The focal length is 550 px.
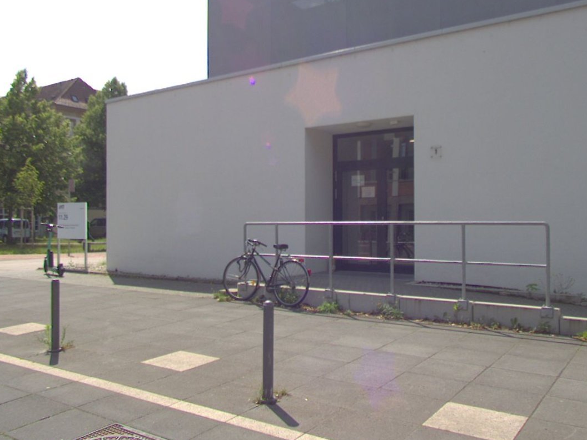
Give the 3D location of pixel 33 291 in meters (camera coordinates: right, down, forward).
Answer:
(-5.33, 1.42, 11.24)

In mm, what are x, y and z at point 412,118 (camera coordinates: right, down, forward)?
(2075, -1741, 9735)

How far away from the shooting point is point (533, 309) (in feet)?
24.8

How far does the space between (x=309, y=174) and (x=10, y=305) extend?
5862 millimetres

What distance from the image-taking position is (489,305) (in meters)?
7.73

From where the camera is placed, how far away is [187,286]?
11817mm

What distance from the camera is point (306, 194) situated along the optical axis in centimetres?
1089

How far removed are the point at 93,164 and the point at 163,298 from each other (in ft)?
140

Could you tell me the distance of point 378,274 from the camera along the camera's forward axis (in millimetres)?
11188

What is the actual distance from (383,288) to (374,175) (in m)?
5.02

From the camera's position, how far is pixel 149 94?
13.4 m

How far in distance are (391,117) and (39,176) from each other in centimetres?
2669

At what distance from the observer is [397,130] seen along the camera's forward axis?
35.9 feet

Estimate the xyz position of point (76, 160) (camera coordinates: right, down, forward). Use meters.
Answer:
(-12.42, -3.32, 31.45)

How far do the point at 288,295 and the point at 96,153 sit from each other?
4574 centimetres

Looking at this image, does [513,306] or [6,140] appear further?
[6,140]

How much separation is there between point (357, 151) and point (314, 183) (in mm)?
1967

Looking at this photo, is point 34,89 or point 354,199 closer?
point 354,199

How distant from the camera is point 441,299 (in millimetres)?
8060

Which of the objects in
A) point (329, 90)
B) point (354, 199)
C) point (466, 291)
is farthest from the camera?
point (354, 199)

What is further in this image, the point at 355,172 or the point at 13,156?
the point at 13,156

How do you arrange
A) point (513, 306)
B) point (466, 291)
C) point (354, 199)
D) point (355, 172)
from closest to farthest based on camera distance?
point (513, 306), point (466, 291), point (355, 172), point (354, 199)

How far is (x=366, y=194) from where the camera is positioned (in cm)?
1303
